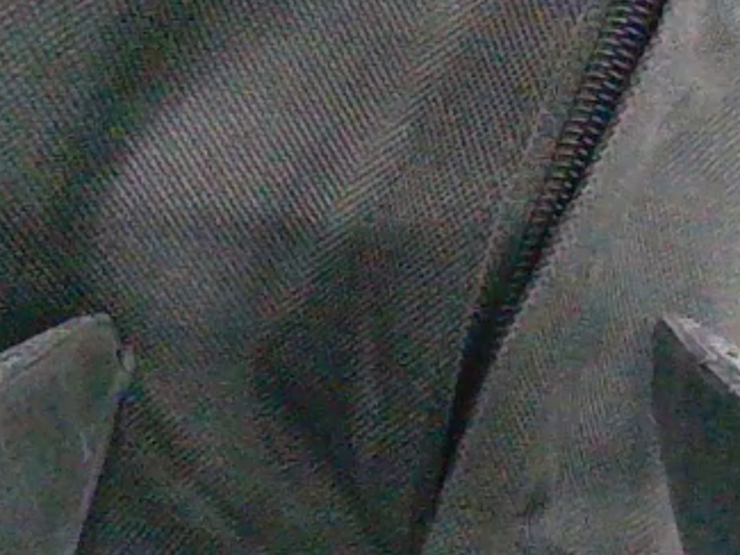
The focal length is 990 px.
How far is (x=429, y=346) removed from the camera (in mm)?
147

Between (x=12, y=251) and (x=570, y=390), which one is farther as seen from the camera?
(x=570, y=390)

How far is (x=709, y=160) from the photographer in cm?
15.1

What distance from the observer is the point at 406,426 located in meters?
0.152

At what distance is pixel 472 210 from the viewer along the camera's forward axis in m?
0.140

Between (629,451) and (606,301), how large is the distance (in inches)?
1.14

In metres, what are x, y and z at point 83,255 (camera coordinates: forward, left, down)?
(0.134, 0.038, -0.003)

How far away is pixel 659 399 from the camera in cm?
14.0

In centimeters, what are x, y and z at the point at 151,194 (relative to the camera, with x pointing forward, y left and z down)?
(13.1, 2.9, -1.1)

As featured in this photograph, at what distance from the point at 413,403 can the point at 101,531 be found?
4.9cm

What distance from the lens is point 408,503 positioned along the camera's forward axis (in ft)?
0.517

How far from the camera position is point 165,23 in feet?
0.408

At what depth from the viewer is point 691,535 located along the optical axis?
125 millimetres

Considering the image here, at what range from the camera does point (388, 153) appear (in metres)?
0.136

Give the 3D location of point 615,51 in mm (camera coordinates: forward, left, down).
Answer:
(134, -34, -32)

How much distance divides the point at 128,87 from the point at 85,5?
0.039 ft

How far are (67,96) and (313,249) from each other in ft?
0.128

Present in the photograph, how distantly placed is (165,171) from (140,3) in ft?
0.072

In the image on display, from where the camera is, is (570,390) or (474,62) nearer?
(474,62)

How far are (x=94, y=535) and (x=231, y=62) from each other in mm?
71
